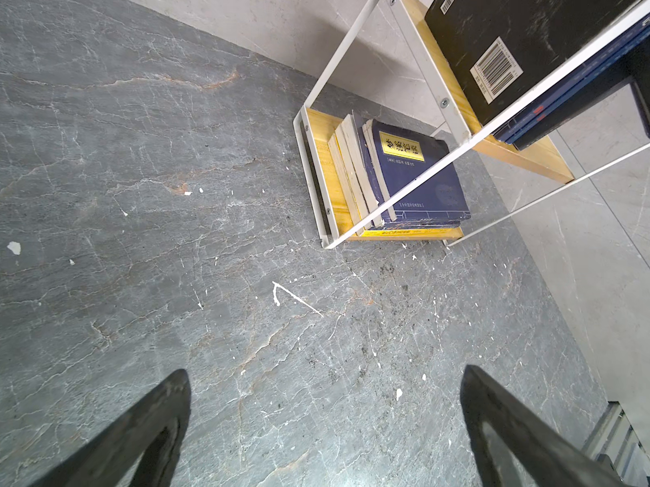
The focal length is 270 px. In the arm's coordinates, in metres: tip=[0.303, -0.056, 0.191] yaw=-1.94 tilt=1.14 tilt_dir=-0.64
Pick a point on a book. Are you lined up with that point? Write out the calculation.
Book: pixel (629, 39)
Where the gripper would land if it went straight down: (218, 412)
Offset right in the picture ≈ 0.155 m
Offset up in the picture ≈ 0.183 m
Picture right, in the arm's axes = (cos(yaw), sin(yaw)) = (cos(-1.94), sin(-1.94)) = (-0.361, -0.933)
Picture up, in the arm's axes = (-sin(yaw), cos(yaw)) = (0.933, -0.361)
Move = offset right × picture right + offset up × picture up = 0.155 × (-0.361, -0.933) + 0.183 × (0.933, -0.361) = (0.115, -0.211) m
Target = tip + move = (0.303, -0.056) + (0.115, -0.211) = (0.418, -0.267) m
Length of the move = √(0.115² + (-0.211)²) = 0.240 m
Lined up (within 0.02 m)? 0.240 ≥ 0.02, so no
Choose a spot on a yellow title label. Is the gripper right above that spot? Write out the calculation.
Yellow title label: pixel (396, 146)
Where the gripper would land if it went straight down: (218, 412)
Offset right in the picture ≈ 0.149 m
Offset up in the picture ≈ 0.285 m
Picture right, in the arm's axes = (cos(yaw), sin(yaw)) = (cos(-1.94), sin(-1.94)) = (-0.361, -0.933)
Picture up, in the arm's axes = (-sin(yaw), cos(yaw)) = (0.933, -0.361)
Move = offset right × picture right + offset up × picture up = 0.149 × (-0.361, -0.933) + 0.285 × (0.933, -0.361) = (0.212, -0.242) m
Target = tip + move = (0.303, -0.056) + (0.212, -0.242) = (0.515, -0.298) m
Length of the move = √(0.212² + (-0.242)²) = 0.322 m
Lined up (within 0.02 m)? 0.322 ≥ 0.02, so no
